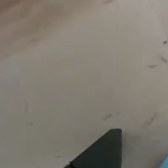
The camera sees the spot at pixel (x=21, y=119) at a depth of 10.3cm.
The camera sees the spot at pixel (x=30, y=70) at a depth of 9.9cm.
The distance separating the spot at pixel (x=30, y=70) and the spot at pixel (x=10, y=10) is roughly 2.0cm.
The z-distance from the camera to the spot at pixel (x=74, y=96) is 10.3cm.
The camera sees the spot at pixel (x=73, y=113) at a depth of 10.5cm.
From the lens, the spot at pixel (x=10, y=10) is about 9.3cm away.
